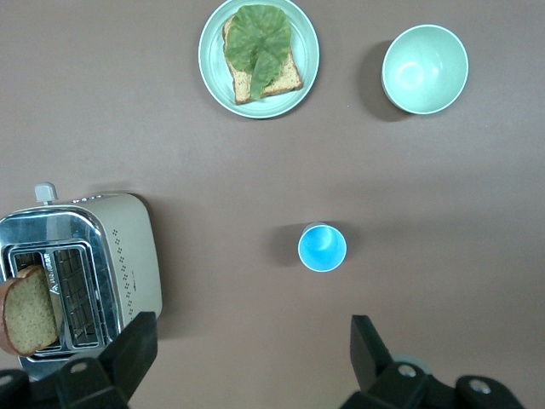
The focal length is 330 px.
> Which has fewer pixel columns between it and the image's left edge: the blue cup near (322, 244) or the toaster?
The toaster
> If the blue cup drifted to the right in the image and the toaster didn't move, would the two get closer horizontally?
No
